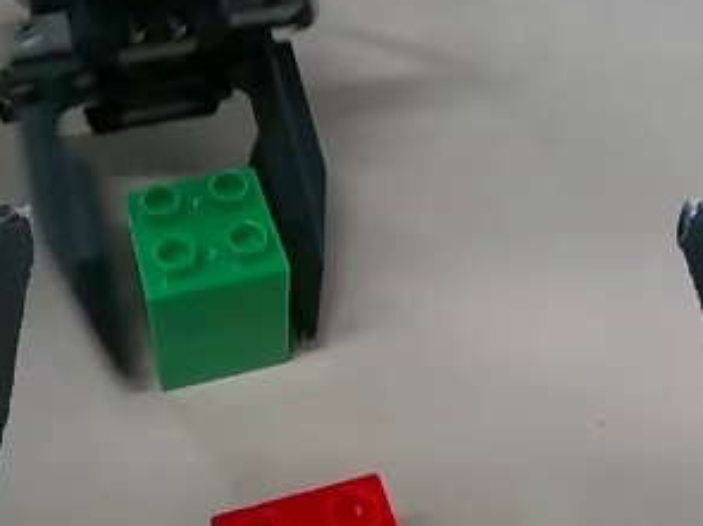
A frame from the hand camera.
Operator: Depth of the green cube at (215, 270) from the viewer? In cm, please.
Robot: 19.5 cm
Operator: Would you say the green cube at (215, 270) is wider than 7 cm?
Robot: no
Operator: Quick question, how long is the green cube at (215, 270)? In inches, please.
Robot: 1.8 in
